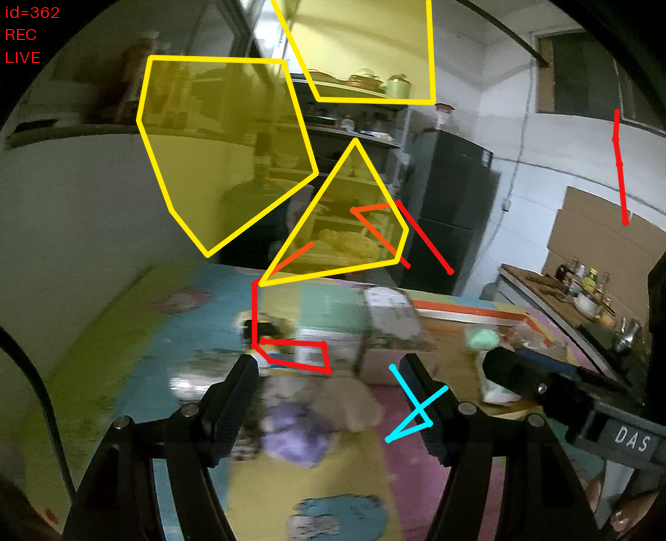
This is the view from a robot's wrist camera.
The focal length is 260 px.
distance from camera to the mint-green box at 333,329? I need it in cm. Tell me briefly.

Close to 24.1cm.

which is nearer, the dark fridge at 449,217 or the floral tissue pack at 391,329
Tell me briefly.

The floral tissue pack, it seems.

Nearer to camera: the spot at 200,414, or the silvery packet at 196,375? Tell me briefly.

Should be the spot at 200,414.

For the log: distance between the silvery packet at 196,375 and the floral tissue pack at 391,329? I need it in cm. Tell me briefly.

Around 19.5cm.

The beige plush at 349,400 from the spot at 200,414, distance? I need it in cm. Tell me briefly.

15.6cm or so.

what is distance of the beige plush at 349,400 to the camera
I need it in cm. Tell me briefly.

I'd estimate 20.4cm.

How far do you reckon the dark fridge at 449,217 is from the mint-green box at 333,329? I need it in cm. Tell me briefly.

Straight line: 196.7cm.

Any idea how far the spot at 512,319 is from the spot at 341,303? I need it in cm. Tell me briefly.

About 38.3cm, straight-line.

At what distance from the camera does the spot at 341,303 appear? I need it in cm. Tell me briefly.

Roughly 28.0cm from the viewpoint.

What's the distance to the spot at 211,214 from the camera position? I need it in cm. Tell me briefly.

Roughly 78.2cm from the viewpoint.

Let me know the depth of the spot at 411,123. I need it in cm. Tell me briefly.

Depth: 189.3cm.

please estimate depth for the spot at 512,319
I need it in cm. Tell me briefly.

41.8cm from the camera.

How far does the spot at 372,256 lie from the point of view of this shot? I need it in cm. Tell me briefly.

Approximately 132.6cm.

